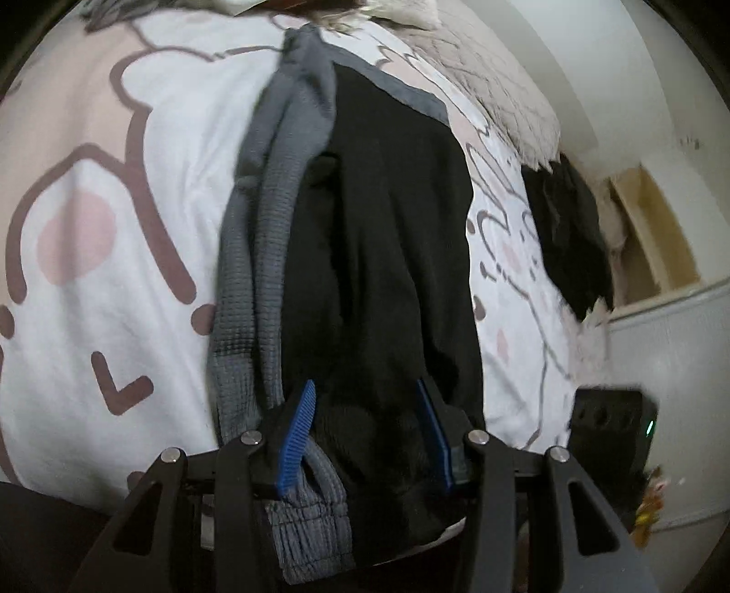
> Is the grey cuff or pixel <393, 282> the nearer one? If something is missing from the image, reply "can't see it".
the grey cuff
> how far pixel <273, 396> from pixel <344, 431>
4.3 centimetres
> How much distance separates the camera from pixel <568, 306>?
53.0 centimetres
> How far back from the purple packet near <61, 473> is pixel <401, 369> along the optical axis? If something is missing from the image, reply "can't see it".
can't see it
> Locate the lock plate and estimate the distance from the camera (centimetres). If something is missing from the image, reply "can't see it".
can't see it
